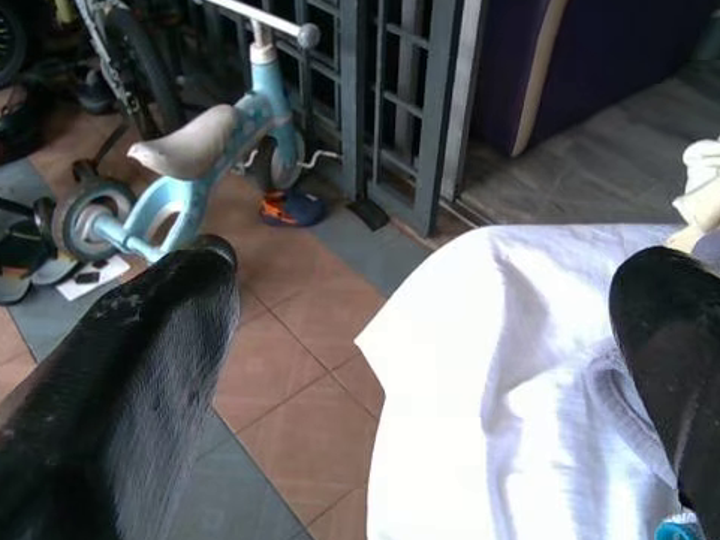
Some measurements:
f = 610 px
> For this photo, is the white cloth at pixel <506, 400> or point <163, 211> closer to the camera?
The white cloth at pixel <506, 400> sits closer.
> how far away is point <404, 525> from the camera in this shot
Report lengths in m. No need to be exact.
Maybe 0.28 metres.
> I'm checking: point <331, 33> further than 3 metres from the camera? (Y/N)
N.
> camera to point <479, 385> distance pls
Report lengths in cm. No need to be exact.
About 29 centimetres.
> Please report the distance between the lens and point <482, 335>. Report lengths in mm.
Close to 314 millimetres.
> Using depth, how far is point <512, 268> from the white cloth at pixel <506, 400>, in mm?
Around 95 millimetres.
